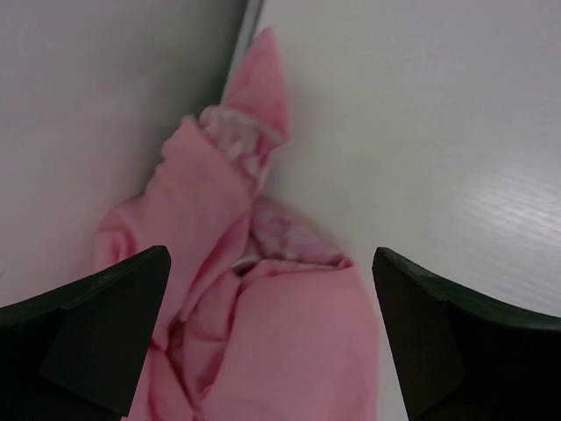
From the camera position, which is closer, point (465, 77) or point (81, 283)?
point (81, 283)

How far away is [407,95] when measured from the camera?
24.1cm

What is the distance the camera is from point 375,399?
0.277 meters

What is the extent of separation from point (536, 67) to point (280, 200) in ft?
0.638

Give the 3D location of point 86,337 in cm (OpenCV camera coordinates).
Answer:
(-5.1, 3.2, 8.9)

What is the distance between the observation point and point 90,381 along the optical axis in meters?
0.090

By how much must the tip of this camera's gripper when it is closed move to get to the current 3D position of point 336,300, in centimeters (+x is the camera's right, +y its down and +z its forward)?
(4.8, 5.1, 12.3)

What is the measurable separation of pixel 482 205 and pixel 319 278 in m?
0.129

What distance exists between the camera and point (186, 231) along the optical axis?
0.918ft

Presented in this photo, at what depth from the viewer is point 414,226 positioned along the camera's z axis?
0.252 meters

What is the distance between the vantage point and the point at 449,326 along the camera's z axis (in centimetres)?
8.1

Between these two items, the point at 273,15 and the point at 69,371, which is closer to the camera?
the point at 69,371

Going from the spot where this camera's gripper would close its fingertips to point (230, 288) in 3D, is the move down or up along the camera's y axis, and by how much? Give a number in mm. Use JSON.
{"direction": "down", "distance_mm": 45}

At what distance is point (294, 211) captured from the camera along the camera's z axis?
285mm

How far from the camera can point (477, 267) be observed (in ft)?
0.790

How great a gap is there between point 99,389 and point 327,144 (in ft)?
0.718

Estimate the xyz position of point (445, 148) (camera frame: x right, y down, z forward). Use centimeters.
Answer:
(11.3, -4.6, 23.7)

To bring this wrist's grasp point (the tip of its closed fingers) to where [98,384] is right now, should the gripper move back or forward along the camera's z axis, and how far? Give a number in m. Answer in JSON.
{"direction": "back", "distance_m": 0.055}

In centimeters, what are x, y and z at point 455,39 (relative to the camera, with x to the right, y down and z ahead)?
(11.5, -11.7, 22.6)

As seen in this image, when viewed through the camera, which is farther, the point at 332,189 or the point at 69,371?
the point at 332,189

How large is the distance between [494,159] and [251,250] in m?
0.196

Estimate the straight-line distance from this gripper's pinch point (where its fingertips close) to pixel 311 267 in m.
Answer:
0.139

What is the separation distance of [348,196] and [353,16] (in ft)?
0.431

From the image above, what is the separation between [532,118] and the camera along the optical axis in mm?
216

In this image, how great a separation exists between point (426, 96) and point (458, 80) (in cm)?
2.2
